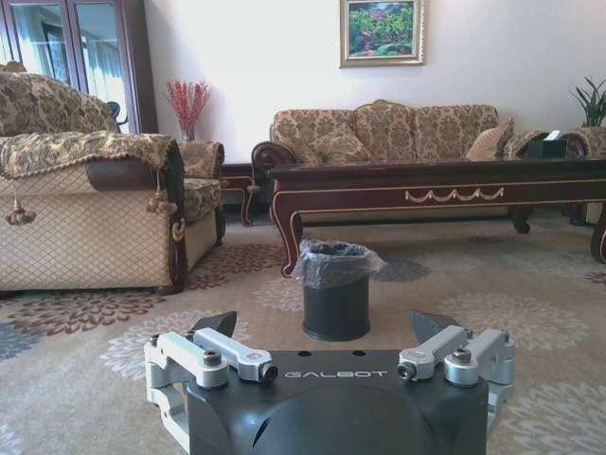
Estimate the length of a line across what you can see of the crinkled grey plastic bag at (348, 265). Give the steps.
True size ≈ 26.4 cm
Edge pixels: (297, 263), (382, 267)
Apparent size = √((382 − 297)² + (267 − 263)²) = 85 px
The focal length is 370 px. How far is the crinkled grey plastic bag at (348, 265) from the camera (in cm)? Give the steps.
Depth = focal length × true size ÷ apparent size = 370 × 26.4 ÷ 85 = 114.9 cm
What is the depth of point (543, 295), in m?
1.436
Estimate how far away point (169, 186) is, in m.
1.501
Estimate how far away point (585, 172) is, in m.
1.653
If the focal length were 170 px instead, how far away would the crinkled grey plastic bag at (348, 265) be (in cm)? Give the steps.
Depth = focal length × true size ÷ apparent size = 170 × 26.4 ÷ 85 = 52.8 cm
